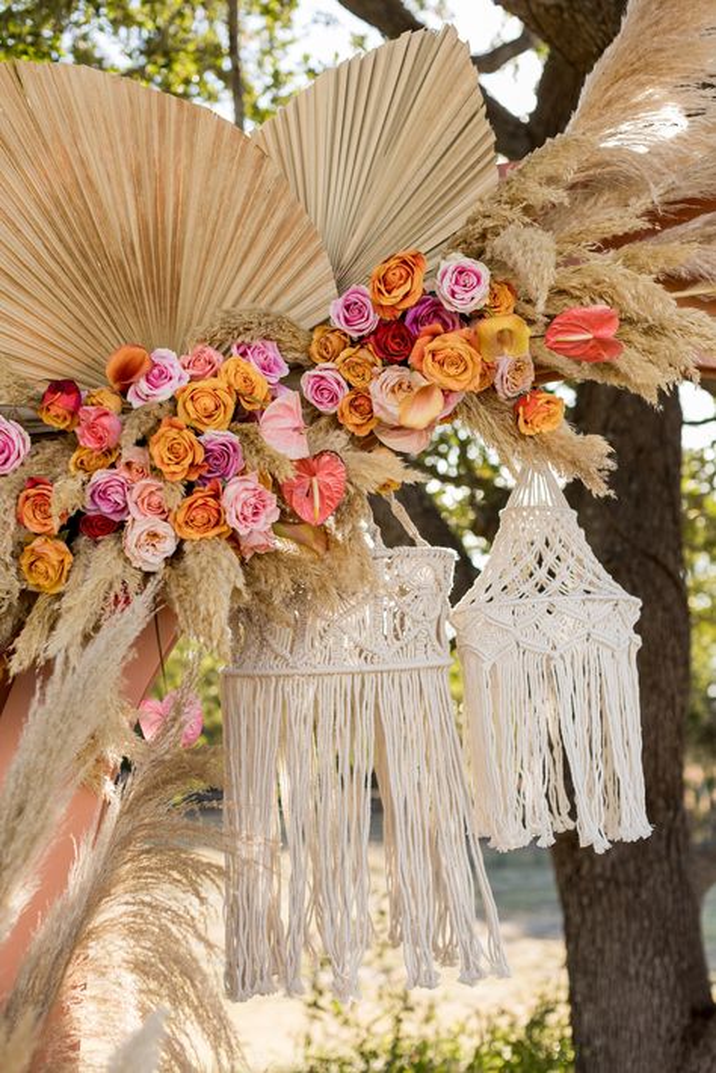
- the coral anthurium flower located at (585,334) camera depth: 2.23 meters
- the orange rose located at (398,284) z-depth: 2.25 meters
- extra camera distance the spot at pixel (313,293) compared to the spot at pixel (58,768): 0.37 meters
